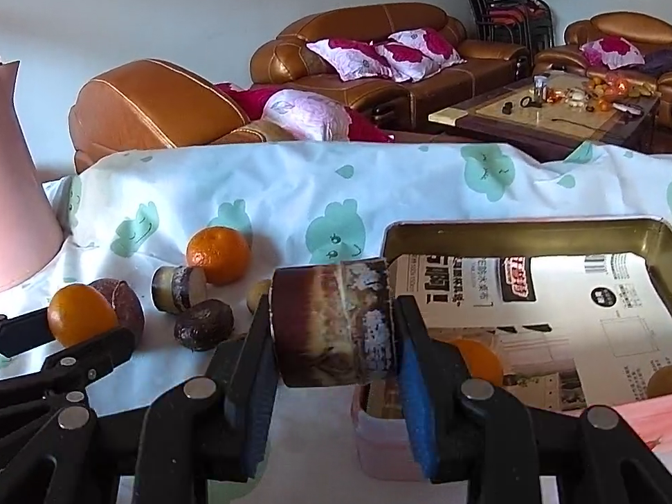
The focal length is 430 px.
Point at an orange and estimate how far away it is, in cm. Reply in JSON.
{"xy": [219, 250], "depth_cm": 29.9}
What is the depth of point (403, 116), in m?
2.302
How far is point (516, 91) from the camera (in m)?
1.956
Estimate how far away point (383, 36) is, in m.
2.955
